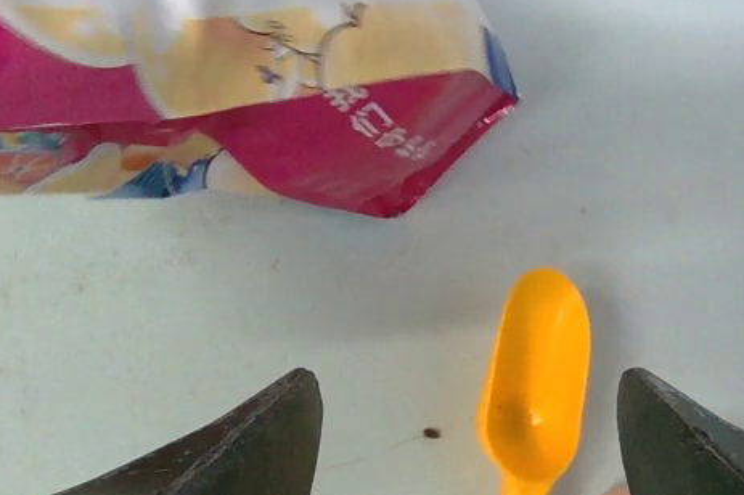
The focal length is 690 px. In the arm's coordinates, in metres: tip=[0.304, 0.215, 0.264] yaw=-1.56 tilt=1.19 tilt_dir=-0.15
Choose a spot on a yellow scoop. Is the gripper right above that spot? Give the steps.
Yellow scoop: pixel (540, 364)
Where the gripper would land: (302, 453)
Error right in the image ≈ 0.134 m
Error up in the image ≈ 0.053 m
Image right, in the arm's axes = (cos(yaw), sin(yaw)) = (cos(-1.56), sin(-1.56)) = (0.011, -1.000)
Image up, in the arm's axes = (-sin(yaw), cos(yaw)) = (1.000, 0.011)
Move = error right * image right + error up * image up = 0.134 * (0.011, -1.000) + 0.053 * (1.000, 0.011) = (0.054, -0.133) m
New position = tip + move = (0.304, 0.215) + (0.054, -0.133) = (0.358, 0.082) m
Distance to move = sqrt(0.054^2 + (-0.133)^2) = 0.144 m
Lined up (within 0.02 m)? 0.144 >= 0.02, so no
